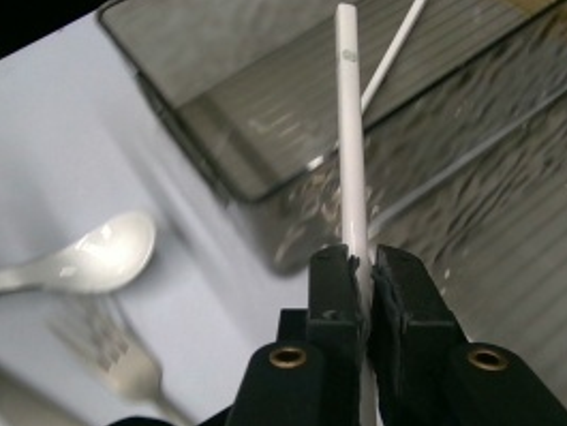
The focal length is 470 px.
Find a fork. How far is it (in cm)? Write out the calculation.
Position in the image: (93, 328)
Endpoints: (107, 385), (145, 347)
Size in the image = sqrt((145 - 107)^2 + (385 - 347)^2) = 54 px
Real size ≈ 2.5 cm
Distance from the camera = focal length * real size / size in the image = 470 * 2.5 / 54 = 21.8 cm
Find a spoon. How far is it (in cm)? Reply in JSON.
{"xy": [105, 260], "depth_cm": 24.6}
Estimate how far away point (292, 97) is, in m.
0.298
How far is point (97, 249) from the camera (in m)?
0.250
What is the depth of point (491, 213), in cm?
23.8
